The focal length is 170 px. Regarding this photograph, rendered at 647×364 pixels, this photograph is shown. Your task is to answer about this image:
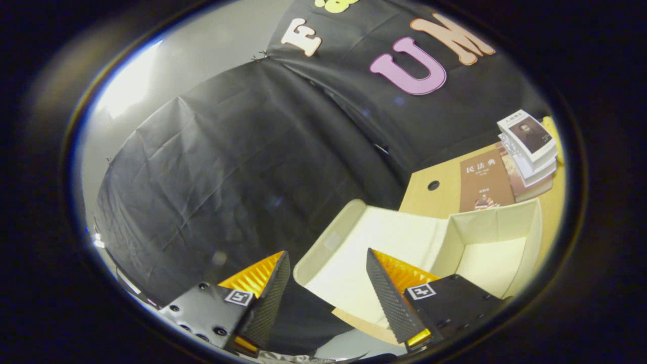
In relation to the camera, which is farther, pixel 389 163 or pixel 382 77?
pixel 389 163

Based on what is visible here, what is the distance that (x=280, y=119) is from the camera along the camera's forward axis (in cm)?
71.5

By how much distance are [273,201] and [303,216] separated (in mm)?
139

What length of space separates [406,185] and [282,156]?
0.73m

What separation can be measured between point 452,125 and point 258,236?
41.30 inches

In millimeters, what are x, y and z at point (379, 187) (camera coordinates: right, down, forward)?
(281, -4, 864)

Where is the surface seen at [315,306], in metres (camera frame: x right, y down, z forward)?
(-0.053, 0.600, 0.557)

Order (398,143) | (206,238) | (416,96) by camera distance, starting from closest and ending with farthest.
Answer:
(206,238)
(416,96)
(398,143)

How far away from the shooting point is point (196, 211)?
20.20 inches

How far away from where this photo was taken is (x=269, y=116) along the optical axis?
70.0 cm

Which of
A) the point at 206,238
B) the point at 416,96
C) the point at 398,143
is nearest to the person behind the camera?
the point at 206,238

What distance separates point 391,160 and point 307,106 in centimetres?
59.6

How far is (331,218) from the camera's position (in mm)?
715

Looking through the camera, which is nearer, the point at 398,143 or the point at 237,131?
the point at 237,131

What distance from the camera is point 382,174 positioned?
0.86 m

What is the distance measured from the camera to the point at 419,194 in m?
0.64

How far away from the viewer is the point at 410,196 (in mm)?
683

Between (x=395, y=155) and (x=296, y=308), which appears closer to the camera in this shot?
(x=296, y=308)

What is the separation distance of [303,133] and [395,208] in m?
0.68

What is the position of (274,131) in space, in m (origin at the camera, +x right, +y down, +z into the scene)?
(-0.244, -0.300, 0.696)

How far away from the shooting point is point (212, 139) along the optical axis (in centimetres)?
58.2

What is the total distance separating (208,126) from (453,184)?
3.564ft

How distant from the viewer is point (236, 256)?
1.771 ft
